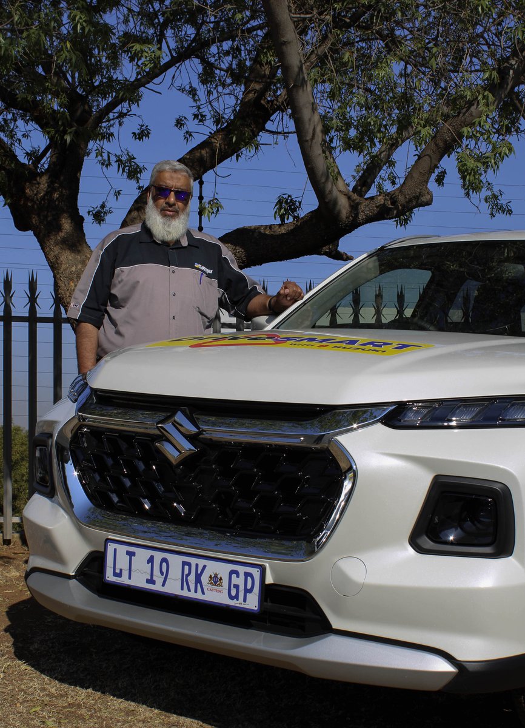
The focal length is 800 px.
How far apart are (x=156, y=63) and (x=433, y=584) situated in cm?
576

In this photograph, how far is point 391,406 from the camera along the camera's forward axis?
7.01 feet

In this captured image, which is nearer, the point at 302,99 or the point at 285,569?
the point at 285,569

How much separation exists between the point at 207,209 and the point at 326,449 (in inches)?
213

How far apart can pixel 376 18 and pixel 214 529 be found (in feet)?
19.3

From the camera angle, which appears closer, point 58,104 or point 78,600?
point 78,600

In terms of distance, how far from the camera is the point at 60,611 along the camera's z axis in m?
2.59

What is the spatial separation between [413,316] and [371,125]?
3790mm

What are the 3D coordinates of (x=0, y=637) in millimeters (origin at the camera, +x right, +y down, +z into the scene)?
(-1253, 1308, 3820)

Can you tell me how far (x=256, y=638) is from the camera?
2.20m

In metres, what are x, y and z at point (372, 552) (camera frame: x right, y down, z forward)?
(0.28, 0.48, 2.05)

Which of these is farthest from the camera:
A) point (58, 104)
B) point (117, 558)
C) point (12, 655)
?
point (58, 104)

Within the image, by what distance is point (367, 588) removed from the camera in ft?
6.70

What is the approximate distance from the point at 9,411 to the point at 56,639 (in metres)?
2.28

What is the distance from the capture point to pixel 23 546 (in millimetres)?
5773

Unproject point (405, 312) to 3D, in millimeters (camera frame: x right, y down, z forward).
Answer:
(633, -227, 3539)

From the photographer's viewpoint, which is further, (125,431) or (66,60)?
(66,60)

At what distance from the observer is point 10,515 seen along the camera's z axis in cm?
576

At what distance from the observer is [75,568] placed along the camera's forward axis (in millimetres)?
2580

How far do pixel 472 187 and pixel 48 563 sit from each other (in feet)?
17.2

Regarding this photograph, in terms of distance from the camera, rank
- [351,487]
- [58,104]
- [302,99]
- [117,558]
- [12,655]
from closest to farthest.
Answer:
[351,487], [117,558], [12,655], [302,99], [58,104]

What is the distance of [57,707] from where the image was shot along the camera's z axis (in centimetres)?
295

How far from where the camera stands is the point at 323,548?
211cm
